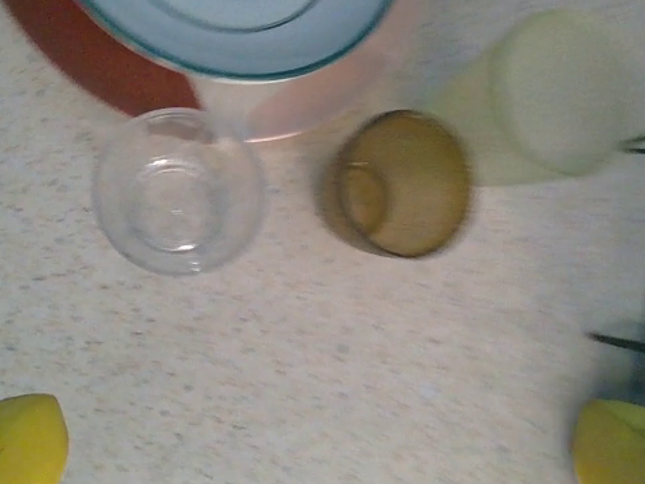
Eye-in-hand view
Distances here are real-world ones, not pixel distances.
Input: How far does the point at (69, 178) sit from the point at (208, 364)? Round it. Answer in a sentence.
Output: distance from the point at (208, 364) to the point at (69, 178) is roughly 13 cm
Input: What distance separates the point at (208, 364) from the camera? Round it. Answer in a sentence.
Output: Measured from the camera, the point at (208, 364) is 30 cm away.
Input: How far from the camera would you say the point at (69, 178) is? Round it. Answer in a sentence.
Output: The z-distance from the camera to the point at (69, 178) is 28 cm.
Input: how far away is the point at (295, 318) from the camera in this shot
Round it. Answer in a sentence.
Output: The distance between the lens and the point at (295, 318) is 32 cm.
